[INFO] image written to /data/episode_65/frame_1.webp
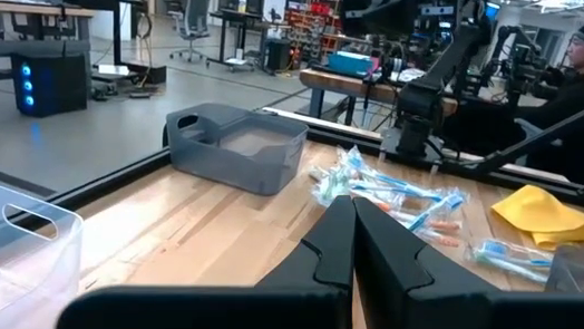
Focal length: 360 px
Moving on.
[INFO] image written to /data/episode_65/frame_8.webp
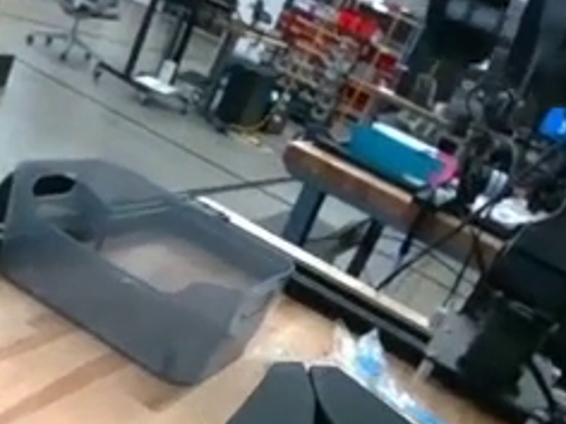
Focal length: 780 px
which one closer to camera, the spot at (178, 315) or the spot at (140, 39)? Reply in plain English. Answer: Of the spot at (178, 315) and the spot at (140, 39), the shallower in depth is the spot at (178, 315).
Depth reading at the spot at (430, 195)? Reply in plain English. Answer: The distance between the lens and the spot at (430, 195) is 195 centimetres.
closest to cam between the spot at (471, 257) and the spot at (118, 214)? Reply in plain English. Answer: In the comparison between the spot at (471, 257) and the spot at (118, 214), the closer to the camera is the spot at (118, 214).
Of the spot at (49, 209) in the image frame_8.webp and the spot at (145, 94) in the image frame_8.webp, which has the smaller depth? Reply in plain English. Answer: Of the two, the spot at (49, 209) in the image frame_8.webp and the spot at (145, 94) in the image frame_8.webp, the one nearest the camera is the spot at (49, 209) in the image frame_8.webp.
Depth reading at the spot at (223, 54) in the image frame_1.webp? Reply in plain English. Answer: The distance from the camera to the spot at (223, 54) in the image frame_1.webp is 529 centimetres.
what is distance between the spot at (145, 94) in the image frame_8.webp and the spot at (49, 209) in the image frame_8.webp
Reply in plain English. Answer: The spot at (145, 94) in the image frame_8.webp and the spot at (49, 209) in the image frame_8.webp sit about 511 centimetres from each other.
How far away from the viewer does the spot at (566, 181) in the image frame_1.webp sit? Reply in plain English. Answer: The scene depth at the spot at (566, 181) in the image frame_1.webp is 74 centimetres.
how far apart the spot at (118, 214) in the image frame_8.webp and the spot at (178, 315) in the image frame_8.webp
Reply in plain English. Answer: The straight-line distance between the spot at (118, 214) in the image frame_8.webp and the spot at (178, 315) in the image frame_8.webp is 18 centimetres.
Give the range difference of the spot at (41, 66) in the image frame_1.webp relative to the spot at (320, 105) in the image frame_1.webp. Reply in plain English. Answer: From the viewpoint, the spot at (41, 66) in the image frame_1.webp is farther than the spot at (320, 105) in the image frame_1.webp by approximately 114 centimetres.
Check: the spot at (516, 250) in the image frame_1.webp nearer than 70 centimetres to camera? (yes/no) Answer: yes
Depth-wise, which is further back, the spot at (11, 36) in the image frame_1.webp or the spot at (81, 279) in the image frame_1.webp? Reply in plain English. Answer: Of the two, the spot at (11, 36) in the image frame_1.webp and the spot at (81, 279) in the image frame_1.webp, the farther is the spot at (11, 36) in the image frame_1.webp.
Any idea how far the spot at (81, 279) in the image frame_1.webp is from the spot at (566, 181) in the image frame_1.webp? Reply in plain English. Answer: The distance from the spot at (81, 279) in the image frame_1.webp to the spot at (566, 181) in the image frame_1.webp is 88 centimetres.
